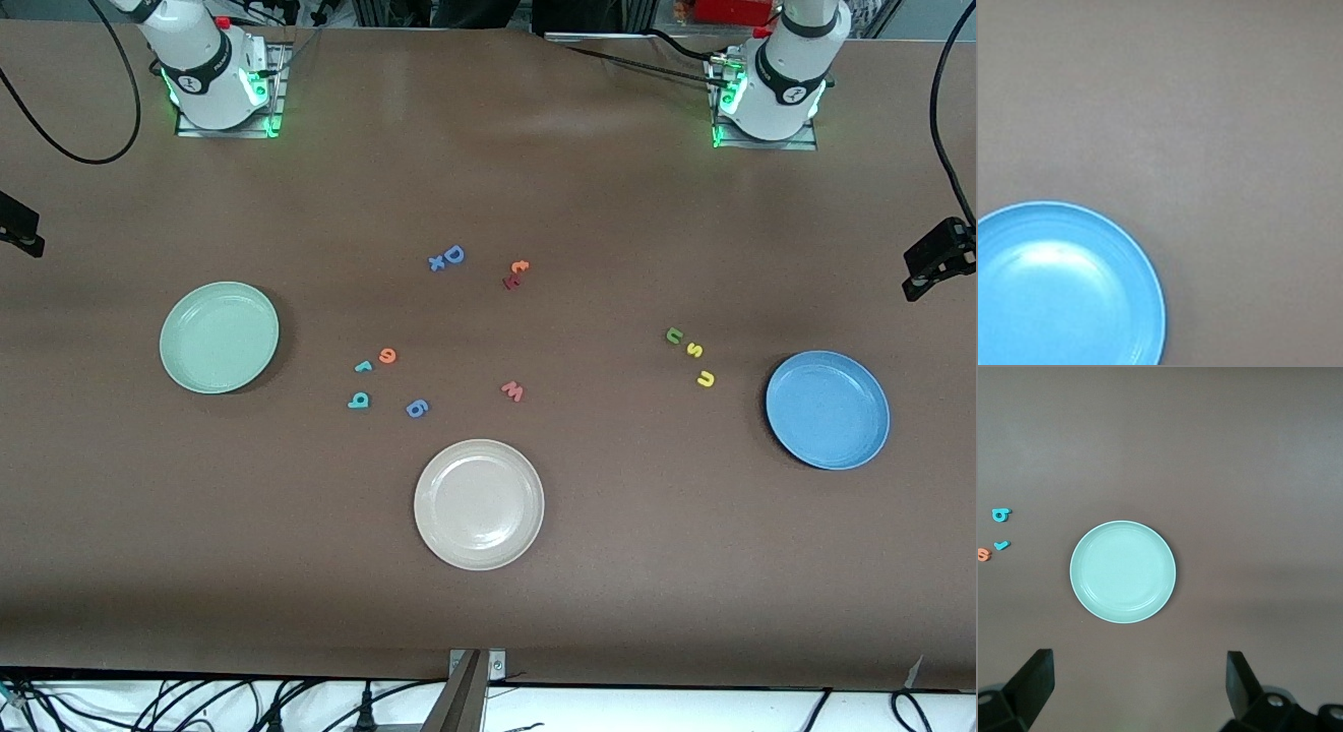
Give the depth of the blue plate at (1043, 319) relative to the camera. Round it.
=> 58 cm
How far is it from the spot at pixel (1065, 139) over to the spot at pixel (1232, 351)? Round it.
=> 23 cm
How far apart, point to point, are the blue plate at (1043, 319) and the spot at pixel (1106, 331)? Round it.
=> 5 cm
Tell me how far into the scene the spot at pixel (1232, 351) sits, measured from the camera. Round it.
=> 59 cm
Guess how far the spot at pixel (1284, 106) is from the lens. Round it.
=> 61 cm
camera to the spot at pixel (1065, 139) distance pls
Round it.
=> 60 cm
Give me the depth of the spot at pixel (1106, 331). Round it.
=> 58 cm
